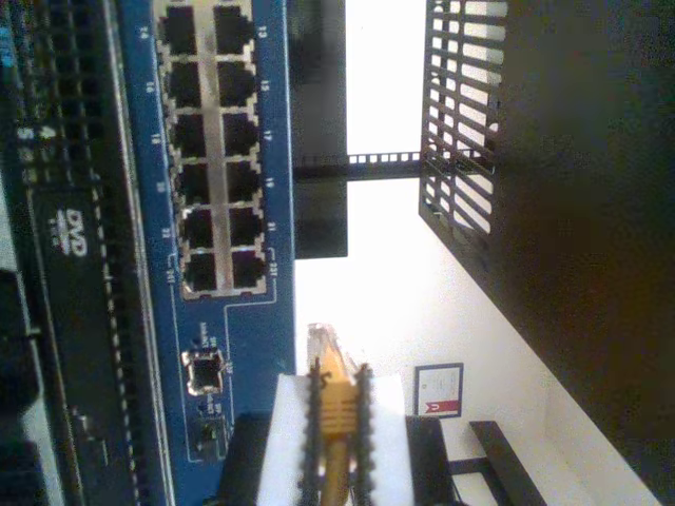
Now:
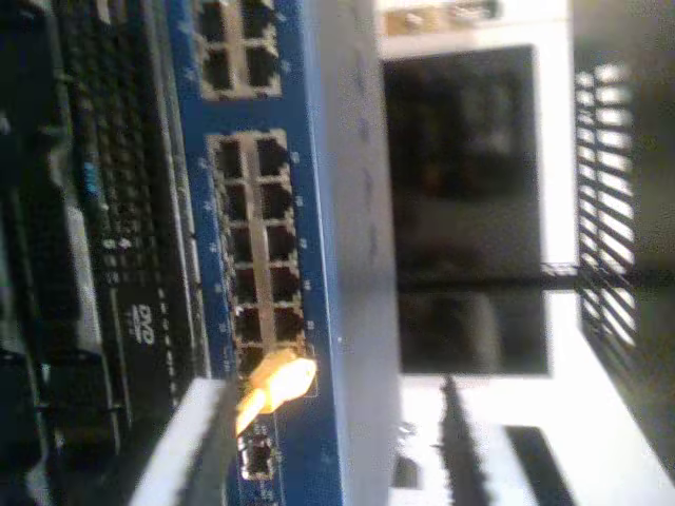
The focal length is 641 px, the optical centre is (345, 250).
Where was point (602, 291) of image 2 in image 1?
[454, 179]
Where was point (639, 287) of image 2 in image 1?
[499, 173]
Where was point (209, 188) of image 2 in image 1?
[152, 64]
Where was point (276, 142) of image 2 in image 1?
[240, 12]
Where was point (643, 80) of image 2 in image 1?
out of view
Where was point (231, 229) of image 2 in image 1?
[178, 116]
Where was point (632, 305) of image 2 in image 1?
[489, 190]
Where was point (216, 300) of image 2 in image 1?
[158, 202]
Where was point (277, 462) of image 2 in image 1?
[228, 373]
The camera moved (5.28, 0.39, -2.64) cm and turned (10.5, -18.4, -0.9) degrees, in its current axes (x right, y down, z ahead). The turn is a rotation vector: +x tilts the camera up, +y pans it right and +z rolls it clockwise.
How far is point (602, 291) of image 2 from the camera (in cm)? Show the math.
Match in image 1: (454, 179)
Lens distortion: small
Corrected for the turn = (454, 179) rotated by (-10.5, 18.4, 0.9) degrees = (687, 300)
Shift in x = 687 - 602 = 85 px
Pixels from centre = 687 - 345 = 342 px
Depth = (focal length * move right - pixels from centre * move ahead) / shift = (641 * 5.28 - 342 * (-2.64)) / 85 = (3384.48 - (-902.88)) / 85 = 4287.36 / 85 = 50.4 cm
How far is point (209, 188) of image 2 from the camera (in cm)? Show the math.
Match in image 1: (152, 64)
Lens distortion: small
Corrected for the turn = (152, 64) rotated by (-10.5, 18.4, 0.9) degrees = (369, 191)
Shift in x = 369 - 209 = 160 px
Pixels from centre = 369 - 345 = 24 px
Depth = (focal length * move right - pixels from centre * move ahead) / shift = (641 * 5.28 - 24 * (-2.64)) / 160 = (3384.48 - (-63.36)) / 160 = 3447.84 / 160 = 21.5 cm
